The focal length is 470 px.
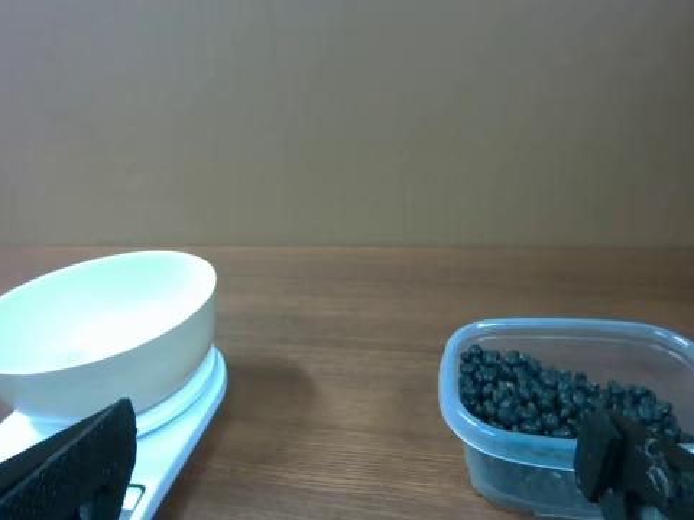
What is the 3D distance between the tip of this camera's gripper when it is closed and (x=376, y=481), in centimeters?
23.3

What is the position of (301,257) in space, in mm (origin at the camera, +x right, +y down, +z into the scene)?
(-60, -3, 625)

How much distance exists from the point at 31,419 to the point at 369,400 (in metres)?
0.23

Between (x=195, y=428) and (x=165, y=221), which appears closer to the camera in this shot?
(x=195, y=428)

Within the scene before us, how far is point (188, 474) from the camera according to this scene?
1.051 feet

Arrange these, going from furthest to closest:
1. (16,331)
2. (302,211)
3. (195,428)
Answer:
(302,211)
(16,331)
(195,428)

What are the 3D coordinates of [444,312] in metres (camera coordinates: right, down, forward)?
(0.099, 0.054, 0.473)

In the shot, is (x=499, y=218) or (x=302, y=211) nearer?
(x=499, y=218)

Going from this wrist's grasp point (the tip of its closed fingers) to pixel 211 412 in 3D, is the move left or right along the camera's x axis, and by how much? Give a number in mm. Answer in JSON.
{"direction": "left", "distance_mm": 104}

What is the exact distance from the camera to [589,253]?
563mm

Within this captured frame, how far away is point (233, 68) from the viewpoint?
0.58 meters

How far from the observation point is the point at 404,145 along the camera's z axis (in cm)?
58.0

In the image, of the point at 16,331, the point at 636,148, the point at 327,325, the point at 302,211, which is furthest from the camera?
the point at 302,211

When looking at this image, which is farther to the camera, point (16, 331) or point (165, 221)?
point (165, 221)

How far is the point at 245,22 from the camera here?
55.8 centimetres

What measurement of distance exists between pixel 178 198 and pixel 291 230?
170 mm

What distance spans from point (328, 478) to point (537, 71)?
46.7 cm

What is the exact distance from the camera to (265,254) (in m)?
0.65

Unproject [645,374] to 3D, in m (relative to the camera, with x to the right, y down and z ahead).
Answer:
(0.199, 0.077, 0.303)

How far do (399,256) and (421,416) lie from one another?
28.3 centimetres

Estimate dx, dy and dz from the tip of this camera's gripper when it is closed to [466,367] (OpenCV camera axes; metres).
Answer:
(0.072, 0.034, 0.199)

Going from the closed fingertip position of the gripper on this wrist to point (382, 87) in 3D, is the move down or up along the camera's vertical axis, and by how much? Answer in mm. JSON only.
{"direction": "up", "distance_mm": 240}

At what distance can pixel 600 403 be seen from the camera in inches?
10.88

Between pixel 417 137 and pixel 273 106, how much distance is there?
18.4cm

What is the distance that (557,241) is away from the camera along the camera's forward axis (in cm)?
59.1

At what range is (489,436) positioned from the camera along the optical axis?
23.4 centimetres

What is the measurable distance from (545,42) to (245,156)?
38.8cm
